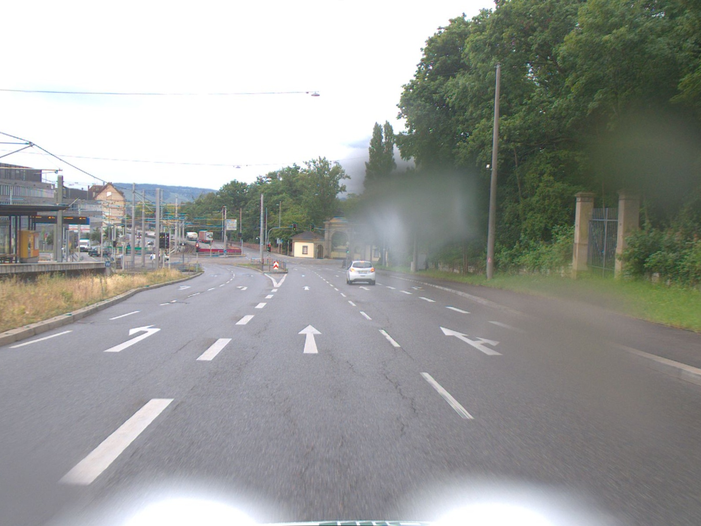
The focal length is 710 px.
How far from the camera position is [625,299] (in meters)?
21.2

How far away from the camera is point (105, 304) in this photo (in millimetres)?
23229

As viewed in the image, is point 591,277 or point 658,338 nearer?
point 658,338

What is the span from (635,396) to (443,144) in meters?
48.9

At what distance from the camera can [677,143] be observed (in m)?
45.1

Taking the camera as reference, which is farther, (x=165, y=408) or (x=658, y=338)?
(x=658, y=338)

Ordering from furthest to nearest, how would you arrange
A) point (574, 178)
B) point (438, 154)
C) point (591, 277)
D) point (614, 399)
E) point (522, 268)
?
1. point (438, 154)
2. point (574, 178)
3. point (522, 268)
4. point (591, 277)
5. point (614, 399)

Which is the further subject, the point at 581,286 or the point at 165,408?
the point at 581,286

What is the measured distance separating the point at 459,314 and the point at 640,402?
44.7ft

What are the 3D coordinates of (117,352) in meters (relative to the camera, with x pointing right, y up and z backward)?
(-3.97, -1.45, -12.02)

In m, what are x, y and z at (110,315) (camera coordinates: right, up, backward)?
(-6.81, -1.42, -19.92)

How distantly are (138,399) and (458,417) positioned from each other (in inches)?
140

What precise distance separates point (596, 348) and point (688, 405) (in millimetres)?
5324

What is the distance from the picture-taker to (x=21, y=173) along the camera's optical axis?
106ft

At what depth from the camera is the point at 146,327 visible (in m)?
16.6

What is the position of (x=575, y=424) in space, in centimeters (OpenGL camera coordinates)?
(220, -150, -697)

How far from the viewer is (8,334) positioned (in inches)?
521

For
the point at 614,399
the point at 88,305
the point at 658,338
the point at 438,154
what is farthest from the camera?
the point at 438,154

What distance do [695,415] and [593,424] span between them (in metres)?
1.33

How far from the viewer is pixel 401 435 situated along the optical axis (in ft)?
21.1

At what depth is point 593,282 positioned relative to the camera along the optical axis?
2961cm

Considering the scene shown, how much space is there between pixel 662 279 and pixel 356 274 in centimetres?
2185

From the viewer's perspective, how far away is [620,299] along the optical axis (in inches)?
838
